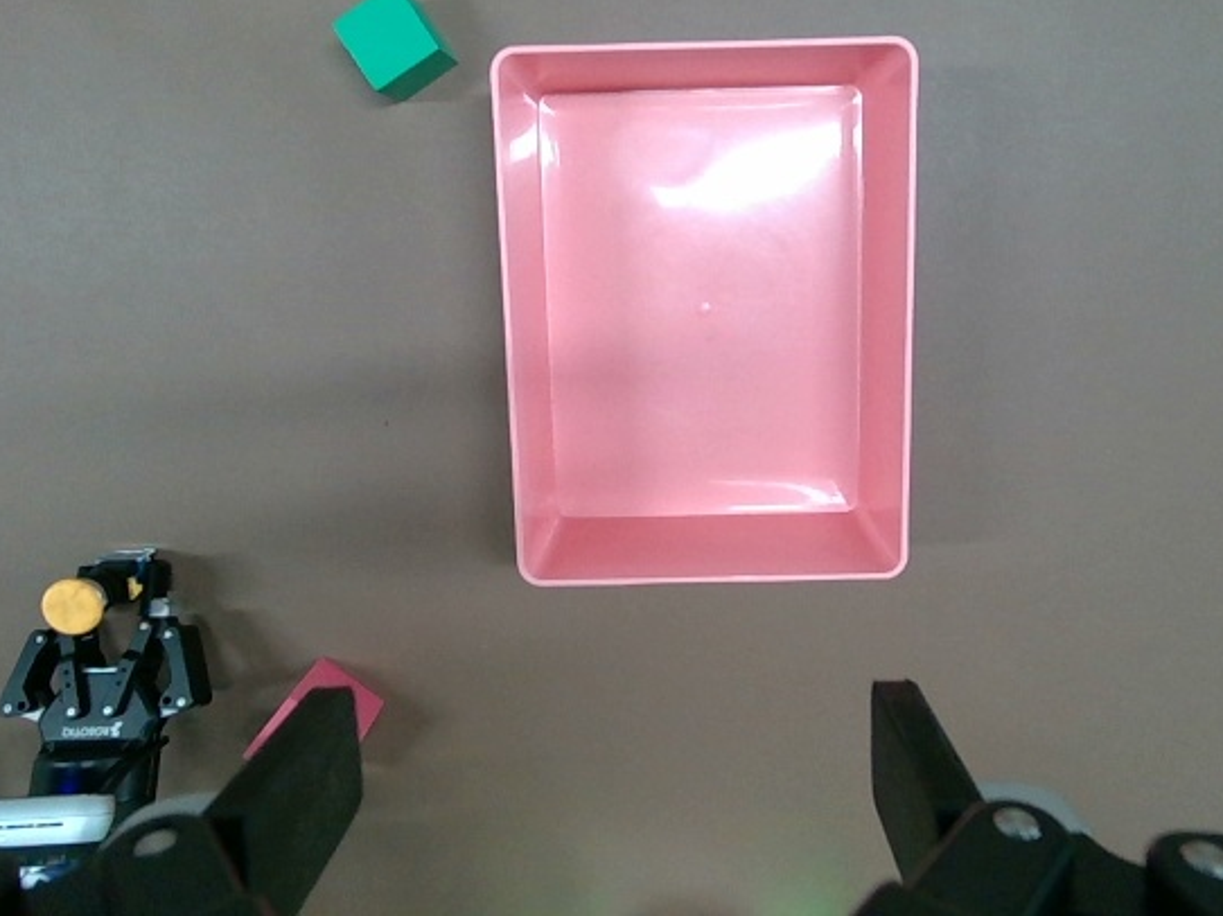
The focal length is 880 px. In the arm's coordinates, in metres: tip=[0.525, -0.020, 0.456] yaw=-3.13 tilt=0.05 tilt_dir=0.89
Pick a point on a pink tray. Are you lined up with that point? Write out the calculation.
Pink tray: pixel (705, 64)
Spot straight below the gripper: (674, 359)
Gap right in the image ≈ 0.021 m
Gap up in the image ≈ 0.189 m
Image right, in the arm's axes = (cos(yaw), sin(yaw)) = (cos(-3.13), sin(-3.13)) = (-1.000, -0.012)
Image up, in the arm's axes = (-sin(yaw), cos(yaw)) = (0.012, -1.000)
Move = gap right × image right + gap up × image up = 0.021 × (-1.000, -0.012) + 0.189 × (0.012, -1.000) = (-0.019, -0.189) m
New position = tip + move = (0.525, -0.020) + (-0.019, -0.189) = (0.506, -0.209) m
Length of the move = √((-0.019)² + (-0.189)²) = 0.190 m
Lined up (within 0.02 m)? 0.190 ≥ 0.02, so no
